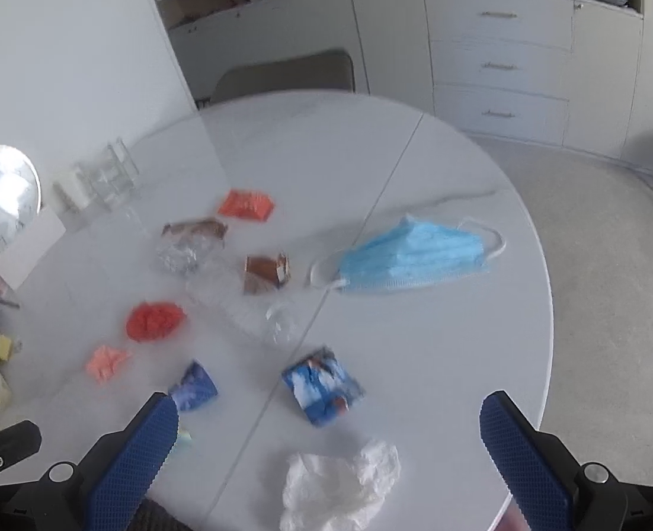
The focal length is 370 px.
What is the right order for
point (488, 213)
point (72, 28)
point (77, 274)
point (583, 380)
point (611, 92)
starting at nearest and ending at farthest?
point (488, 213) < point (77, 274) < point (72, 28) < point (583, 380) < point (611, 92)

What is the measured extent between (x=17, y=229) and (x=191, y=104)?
0.735 m

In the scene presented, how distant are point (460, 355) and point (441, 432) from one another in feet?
0.254

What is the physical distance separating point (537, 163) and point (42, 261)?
2178 millimetres

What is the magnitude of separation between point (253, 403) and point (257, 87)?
91.6cm

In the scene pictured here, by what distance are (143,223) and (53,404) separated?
358mm

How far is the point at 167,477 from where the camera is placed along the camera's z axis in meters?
0.286

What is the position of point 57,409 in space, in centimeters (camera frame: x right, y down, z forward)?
(-36.0, 18.4, 36.1)

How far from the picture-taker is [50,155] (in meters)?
0.709

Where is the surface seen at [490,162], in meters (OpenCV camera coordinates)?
(0.259, -0.167, 0.524)

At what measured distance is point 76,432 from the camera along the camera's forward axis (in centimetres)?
33.4

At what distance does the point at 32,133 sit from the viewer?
2.112 feet

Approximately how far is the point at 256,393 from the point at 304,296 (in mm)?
123

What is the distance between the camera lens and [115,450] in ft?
0.238

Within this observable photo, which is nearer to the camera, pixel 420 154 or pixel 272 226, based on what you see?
pixel 272 226

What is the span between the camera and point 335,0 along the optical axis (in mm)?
1695

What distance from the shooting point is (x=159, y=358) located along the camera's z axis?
38.9 centimetres

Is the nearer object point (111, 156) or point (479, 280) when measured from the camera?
point (479, 280)

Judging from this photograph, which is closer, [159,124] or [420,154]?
[420,154]

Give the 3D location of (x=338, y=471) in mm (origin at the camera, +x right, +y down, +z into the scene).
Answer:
(10, 168, 265)

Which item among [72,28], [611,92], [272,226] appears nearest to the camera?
[272,226]

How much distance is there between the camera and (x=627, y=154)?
1535 mm

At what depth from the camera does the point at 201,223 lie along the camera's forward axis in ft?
1.612
